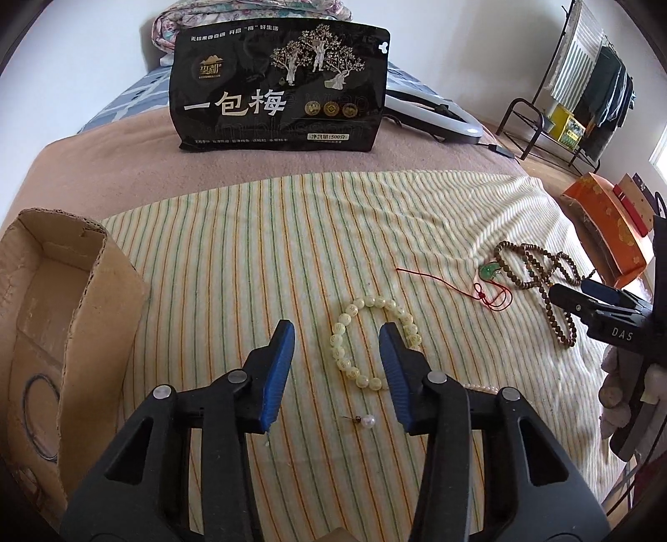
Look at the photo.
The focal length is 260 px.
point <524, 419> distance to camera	1.9 in
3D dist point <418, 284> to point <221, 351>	5.6 in
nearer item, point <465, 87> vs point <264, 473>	Point <264, 473>
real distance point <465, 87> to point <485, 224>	71.8 in
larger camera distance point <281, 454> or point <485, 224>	Point <485, 224>
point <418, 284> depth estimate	7.2 in
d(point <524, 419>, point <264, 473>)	4.9 in
